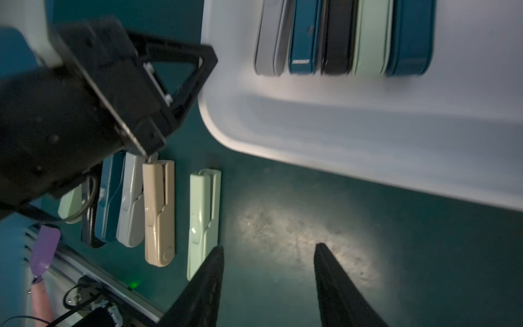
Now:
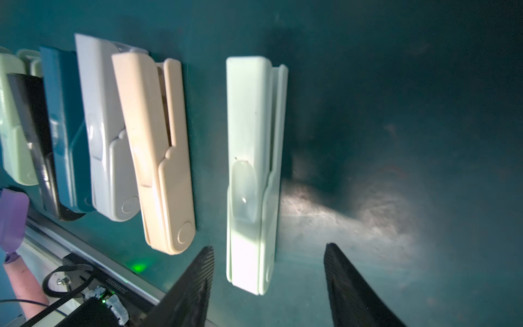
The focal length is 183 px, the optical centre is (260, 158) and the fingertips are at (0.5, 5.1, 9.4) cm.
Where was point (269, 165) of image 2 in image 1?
[210, 217]
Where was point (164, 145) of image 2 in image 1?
[162, 204]
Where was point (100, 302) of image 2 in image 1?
[105, 310]
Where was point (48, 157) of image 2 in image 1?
[93, 207]
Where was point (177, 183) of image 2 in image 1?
[166, 225]
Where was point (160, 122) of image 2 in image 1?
[161, 191]
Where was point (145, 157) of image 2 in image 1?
[151, 210]
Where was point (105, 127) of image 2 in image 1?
[132, 194]
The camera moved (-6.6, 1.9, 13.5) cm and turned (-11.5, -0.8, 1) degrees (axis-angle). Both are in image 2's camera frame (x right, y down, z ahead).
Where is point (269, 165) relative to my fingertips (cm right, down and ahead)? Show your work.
In image 1: (210, 217)
Lens distortion: small
Corrected for the turn = (210, 217) rotated by (11.5, 0.8, -1) degrees = (215, 179)
Parallax in x = 215 - 269 = -54 px
Pixels from centre = 215 - 260 = -45 px
Depth = (focal length * move right - pixels from centre * move ahead) / parallax = (183 * (-6.6) - (-45) * 13.5) / (-54) = (-1207.8 - (-607.5)) / (-54) = -600.3 / (-54) = 11.1 cm
Right of the camera = (x - centre x) * depth / focal length = (269 - 260) * 11.1 / 183 = 0.5 cm
Down from the camera = (y - centre y) * depth / focal length = (165 - 158) * 11.1 / 183 = 0.4 cm
From the fingertips = (right, down, depth) - fingertips = (0.5, 0.4, 11.1) - (0.5, 5.1, 9.4) = (0.0, -4.7, 1.7) cm
Between the fingers? no
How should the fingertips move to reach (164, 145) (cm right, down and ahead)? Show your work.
In image 1: (162, 204)
Lens distortion: small, but non-square pixels can throw off triangulation
Depth by eye ≈ 12.7 cm
Right of the camera = (x - centre x) * depth / focal length = (164 - 260) * 12.7 / 183 = -6.7 cm
Down from the camera = (y - centre y) * depth / focal length = (145 - 158) * 12.7 / 183 = -0.9 cm
From the fingertips = (right, down, depth) - fingertips = (-6.7, -0.9, 12.7) - (0.5, 5.1, 9.4) = (-7.2, -6.0, 3.3) cm
Between the fingers? no
